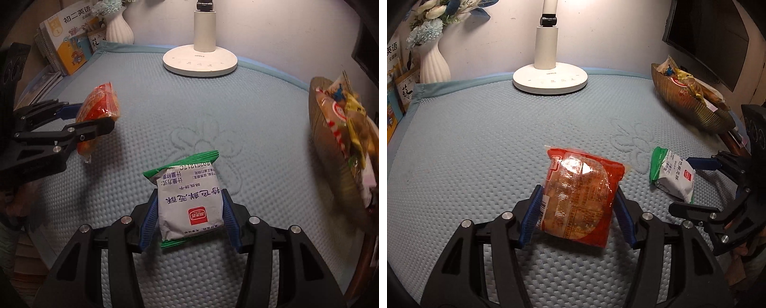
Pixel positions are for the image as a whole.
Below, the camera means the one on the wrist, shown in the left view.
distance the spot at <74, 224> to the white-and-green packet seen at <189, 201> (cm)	14.7
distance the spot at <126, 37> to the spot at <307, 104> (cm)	50.7
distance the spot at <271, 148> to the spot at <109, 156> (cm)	19.8
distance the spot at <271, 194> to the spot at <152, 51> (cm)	40.1
